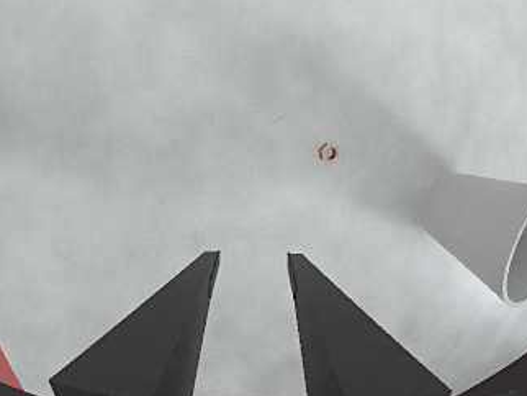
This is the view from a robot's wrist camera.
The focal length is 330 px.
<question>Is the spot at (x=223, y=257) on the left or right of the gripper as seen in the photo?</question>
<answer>left</answer>
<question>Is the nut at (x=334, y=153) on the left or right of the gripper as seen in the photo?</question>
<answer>right</answer>
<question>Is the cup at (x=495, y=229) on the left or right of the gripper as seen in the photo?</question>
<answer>right</answer>
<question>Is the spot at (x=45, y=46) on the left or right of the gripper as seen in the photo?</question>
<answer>left</answer>
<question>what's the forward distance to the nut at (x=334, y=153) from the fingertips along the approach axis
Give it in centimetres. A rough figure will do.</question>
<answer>5 centimetres</answer>
